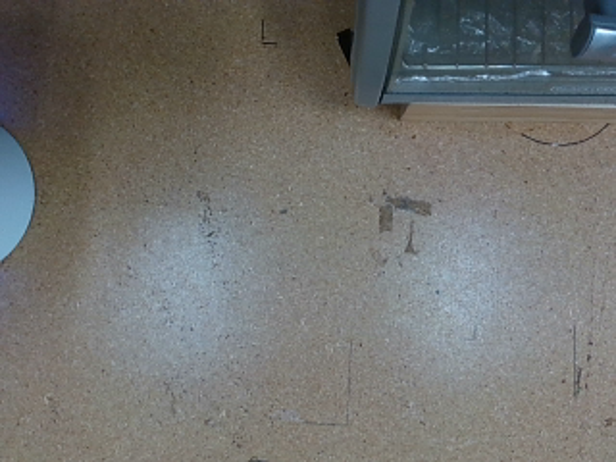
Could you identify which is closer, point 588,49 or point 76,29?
point 588,49

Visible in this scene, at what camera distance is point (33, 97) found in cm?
50.9

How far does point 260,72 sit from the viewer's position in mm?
510

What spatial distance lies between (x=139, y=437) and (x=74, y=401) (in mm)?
64

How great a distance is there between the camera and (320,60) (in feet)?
1.673

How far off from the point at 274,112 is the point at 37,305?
0.857ft

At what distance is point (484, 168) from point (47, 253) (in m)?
0.382

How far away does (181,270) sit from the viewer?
1.663ft

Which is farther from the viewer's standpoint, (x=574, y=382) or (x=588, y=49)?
(x=574, y=382)

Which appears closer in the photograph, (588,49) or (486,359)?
(588,49)

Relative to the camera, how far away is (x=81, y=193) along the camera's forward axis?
0.508 metres

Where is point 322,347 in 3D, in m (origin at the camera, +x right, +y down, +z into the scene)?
(0.005, 0.102, 0.505)

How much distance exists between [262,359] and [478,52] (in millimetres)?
298

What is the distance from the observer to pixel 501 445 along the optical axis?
0.505m

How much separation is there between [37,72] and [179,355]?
0.892 ft

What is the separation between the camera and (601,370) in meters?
0.507

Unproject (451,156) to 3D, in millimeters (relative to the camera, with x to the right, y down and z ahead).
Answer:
(116, -62, 508)

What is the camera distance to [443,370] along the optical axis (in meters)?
0.506

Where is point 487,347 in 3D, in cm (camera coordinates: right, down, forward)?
(14.6, 10.2, 50.7)

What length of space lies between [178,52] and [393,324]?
11.74 inches

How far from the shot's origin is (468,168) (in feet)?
1.667
